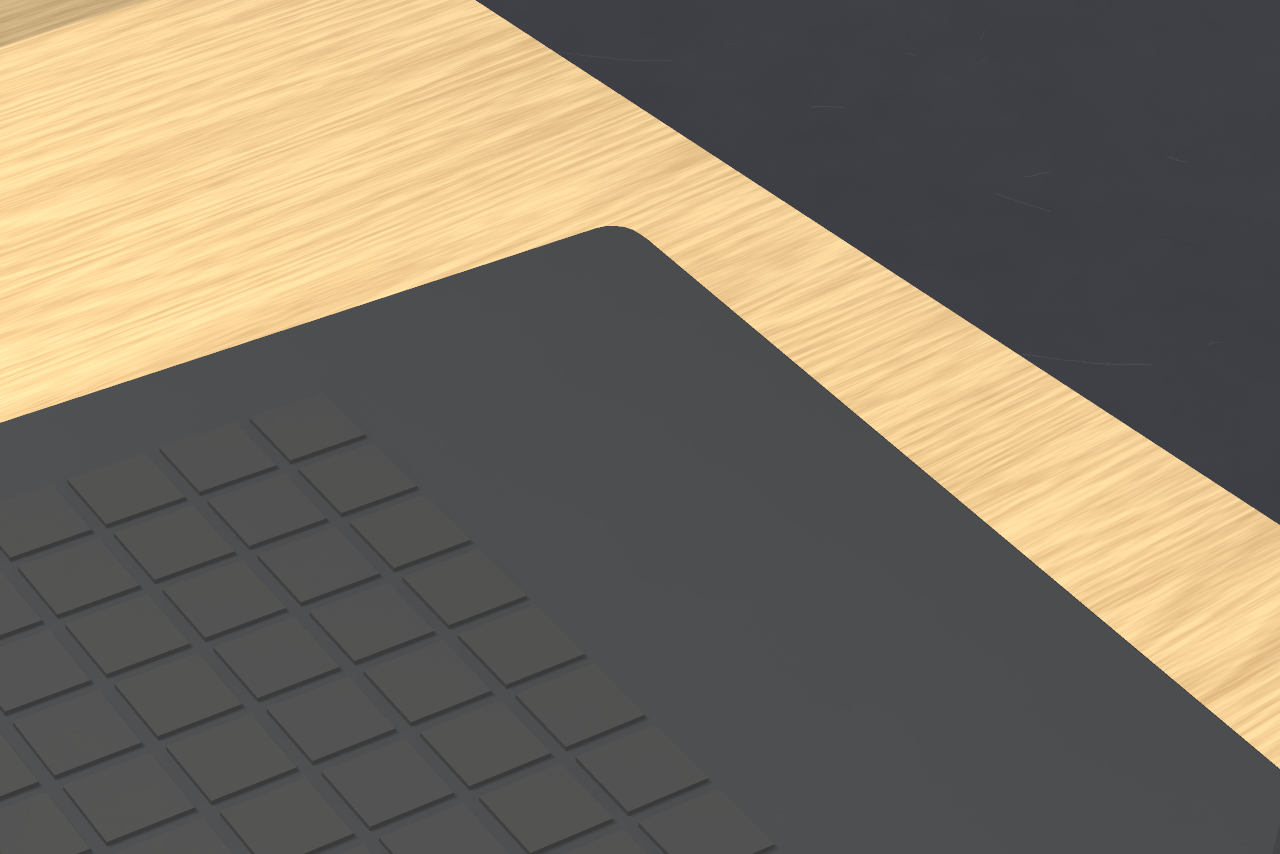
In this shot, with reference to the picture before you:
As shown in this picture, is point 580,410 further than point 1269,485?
No

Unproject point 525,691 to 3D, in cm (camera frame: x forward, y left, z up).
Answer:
(59.9, 2.0, -4.5)

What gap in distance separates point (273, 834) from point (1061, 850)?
0.422 ft

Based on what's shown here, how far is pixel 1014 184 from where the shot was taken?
6.387 feet

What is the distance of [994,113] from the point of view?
79.11 inches

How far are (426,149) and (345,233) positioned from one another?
3.9 centimetres

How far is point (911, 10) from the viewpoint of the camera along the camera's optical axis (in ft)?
6.907

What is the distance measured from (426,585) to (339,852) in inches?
2.75

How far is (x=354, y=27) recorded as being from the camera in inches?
32.12

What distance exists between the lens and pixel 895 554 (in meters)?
0.636

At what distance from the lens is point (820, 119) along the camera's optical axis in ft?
6.552

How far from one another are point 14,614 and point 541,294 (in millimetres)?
140

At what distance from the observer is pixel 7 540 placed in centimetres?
62.8

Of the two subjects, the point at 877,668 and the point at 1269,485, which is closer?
the point at 877,668

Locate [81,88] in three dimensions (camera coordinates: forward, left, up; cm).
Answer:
(78.9, 12.6, 7.6)

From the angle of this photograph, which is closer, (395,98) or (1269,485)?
(395,98)

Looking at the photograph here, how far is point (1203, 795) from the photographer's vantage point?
0.585m

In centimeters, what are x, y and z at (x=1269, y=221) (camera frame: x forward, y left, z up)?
(192.4, -34.6, 11.3)

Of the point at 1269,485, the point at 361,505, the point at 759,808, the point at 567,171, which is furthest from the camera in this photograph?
the point at 1269,485

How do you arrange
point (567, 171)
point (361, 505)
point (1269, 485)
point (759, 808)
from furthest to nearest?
point (1269, 485) > point (567, 171) > point (361, 505) > point (759, 808)

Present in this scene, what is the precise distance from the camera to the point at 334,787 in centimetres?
57.8

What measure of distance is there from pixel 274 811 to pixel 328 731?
0.071ft

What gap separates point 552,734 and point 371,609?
0.046 m
